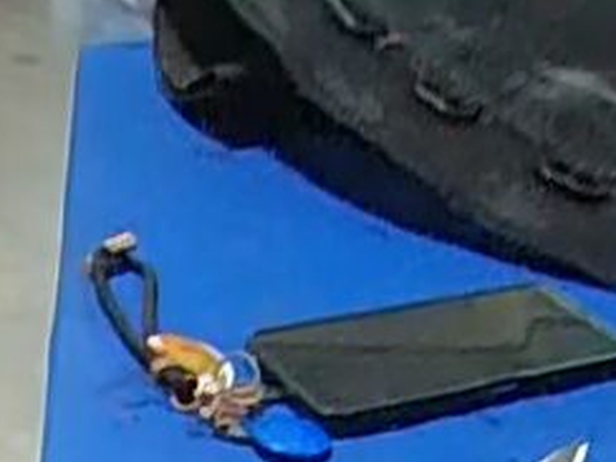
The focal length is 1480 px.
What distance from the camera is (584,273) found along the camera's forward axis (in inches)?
29.61

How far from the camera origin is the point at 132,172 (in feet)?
3.16

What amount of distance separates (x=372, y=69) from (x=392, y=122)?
0.110 ft

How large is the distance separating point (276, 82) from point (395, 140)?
3.01 inches

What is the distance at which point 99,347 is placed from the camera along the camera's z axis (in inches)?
25.99

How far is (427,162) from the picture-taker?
0.86 meters

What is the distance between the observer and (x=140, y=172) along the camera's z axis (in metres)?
0.95

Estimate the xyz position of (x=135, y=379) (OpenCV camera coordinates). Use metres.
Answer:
(-0.073, 0.063, 0.619)

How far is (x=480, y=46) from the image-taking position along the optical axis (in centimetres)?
89.2

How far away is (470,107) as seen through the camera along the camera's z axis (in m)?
0.88

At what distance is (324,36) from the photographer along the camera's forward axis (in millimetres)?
868

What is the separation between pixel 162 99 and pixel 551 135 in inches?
10.44

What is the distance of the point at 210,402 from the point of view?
1.994 feet

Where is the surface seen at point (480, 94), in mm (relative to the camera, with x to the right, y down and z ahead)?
(100, -79, 879)

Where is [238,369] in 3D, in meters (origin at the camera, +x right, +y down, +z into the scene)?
(-0.029, 0.058, 0.619)
